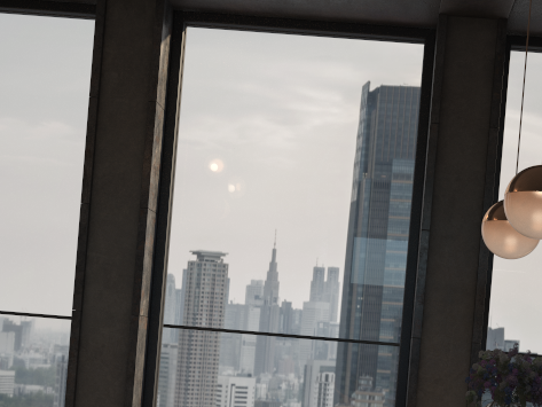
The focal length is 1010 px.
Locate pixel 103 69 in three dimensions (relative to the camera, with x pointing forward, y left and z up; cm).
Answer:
(596, 93, 74)

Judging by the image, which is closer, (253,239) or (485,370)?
(485,370)

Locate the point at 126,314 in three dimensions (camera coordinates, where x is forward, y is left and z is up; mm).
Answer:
(5745, 812, -627)

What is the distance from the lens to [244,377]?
5891 millimetres

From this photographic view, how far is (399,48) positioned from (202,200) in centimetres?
145

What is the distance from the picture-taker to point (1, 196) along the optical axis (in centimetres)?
620

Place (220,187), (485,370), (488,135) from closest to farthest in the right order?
(485,370), (488,135), (220,187)

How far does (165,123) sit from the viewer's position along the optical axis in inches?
241

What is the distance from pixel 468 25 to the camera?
19.0ft

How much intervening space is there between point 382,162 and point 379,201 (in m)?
0.23

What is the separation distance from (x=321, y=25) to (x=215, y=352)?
6.56ft

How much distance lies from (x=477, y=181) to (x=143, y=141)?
188 cm

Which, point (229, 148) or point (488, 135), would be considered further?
point (229, 148)

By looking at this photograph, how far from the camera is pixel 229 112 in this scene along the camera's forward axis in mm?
6129

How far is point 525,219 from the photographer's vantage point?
10.5 ft

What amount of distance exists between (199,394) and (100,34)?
211 cm

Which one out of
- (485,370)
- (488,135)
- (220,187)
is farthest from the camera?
(220,187)

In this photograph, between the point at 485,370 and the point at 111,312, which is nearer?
the point at 485,370

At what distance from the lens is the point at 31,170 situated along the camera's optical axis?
620 cm

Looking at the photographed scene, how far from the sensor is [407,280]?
5836mm

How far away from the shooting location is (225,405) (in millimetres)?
5881

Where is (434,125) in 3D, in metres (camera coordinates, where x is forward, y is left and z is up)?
(5.69, -0.91, 0.43)

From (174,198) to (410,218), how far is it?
1391mm
